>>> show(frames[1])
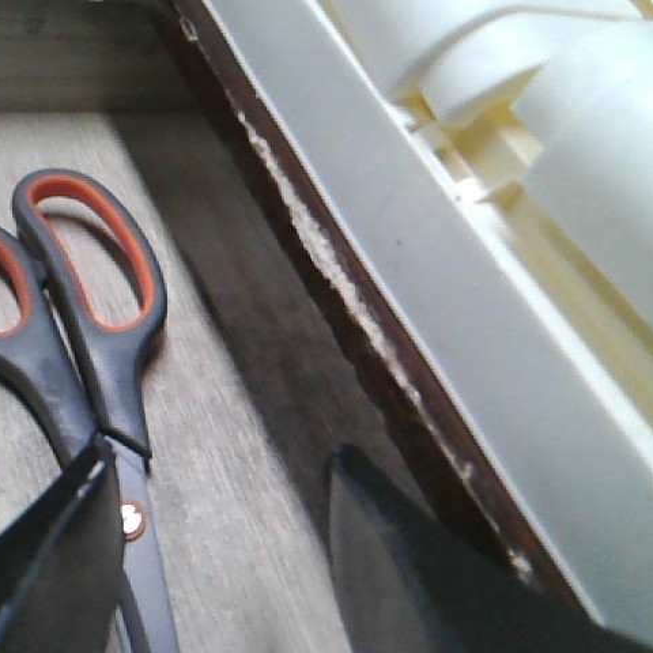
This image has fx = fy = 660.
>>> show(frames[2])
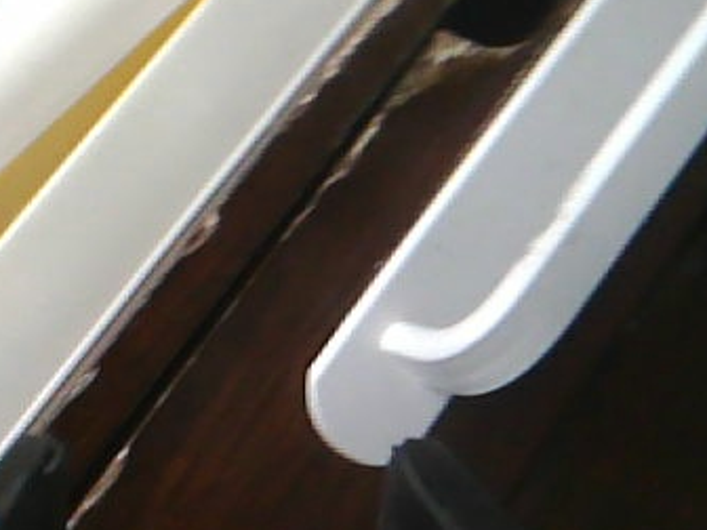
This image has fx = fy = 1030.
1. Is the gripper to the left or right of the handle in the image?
Left.
